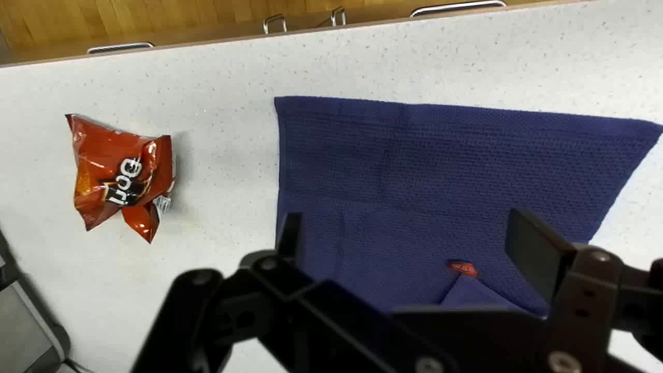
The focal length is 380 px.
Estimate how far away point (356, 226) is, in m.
0.434
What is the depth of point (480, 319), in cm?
8.8
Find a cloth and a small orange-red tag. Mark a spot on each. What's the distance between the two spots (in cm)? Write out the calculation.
Cloth: pixel (406, 176), depth ≈ 39.3 cm
Small orange-red tag: pixel (463, 267), depth ≈ 43.4 cm
Offset in the image plane ≈ 12.7 cm
Depth offset = 43.4 - 39.3 = 4.1 cm
Straight-line distance = sqrt(offset in the image plane^2 + depth offset^2) = sqrt(12.7^2 + 4.1^2) = 13.3 cm
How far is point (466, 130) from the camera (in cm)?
36.0
